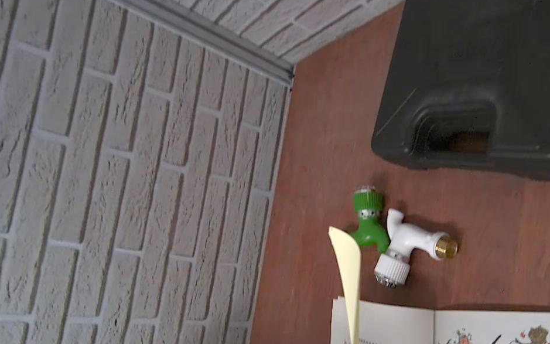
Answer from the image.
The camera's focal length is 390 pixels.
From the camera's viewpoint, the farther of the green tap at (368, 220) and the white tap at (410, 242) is the green tap.
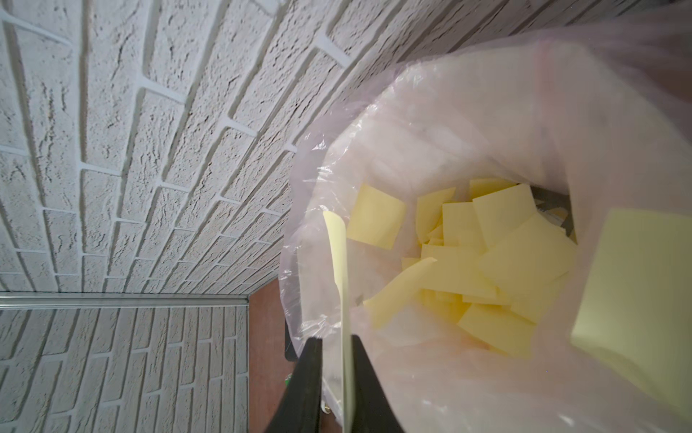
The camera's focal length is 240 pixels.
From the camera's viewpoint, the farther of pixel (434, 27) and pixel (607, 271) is pixel (434, 27).
